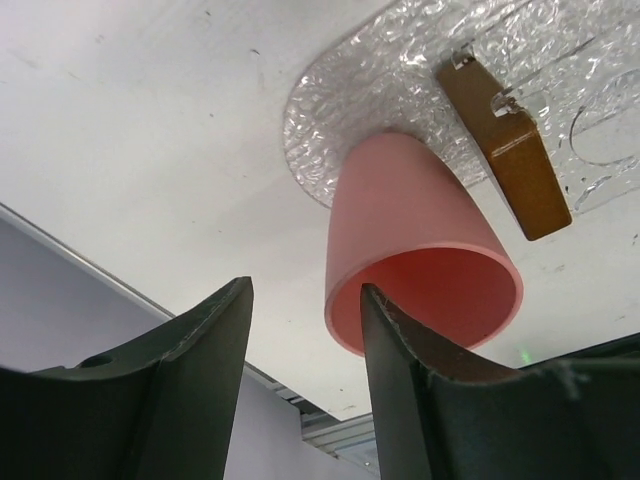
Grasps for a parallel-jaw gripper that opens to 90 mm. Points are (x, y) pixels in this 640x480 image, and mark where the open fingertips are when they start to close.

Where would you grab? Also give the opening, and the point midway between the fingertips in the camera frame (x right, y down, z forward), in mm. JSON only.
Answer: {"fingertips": [[458, 172], [552, 120]], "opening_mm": 42, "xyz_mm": [81, -42, 170]}

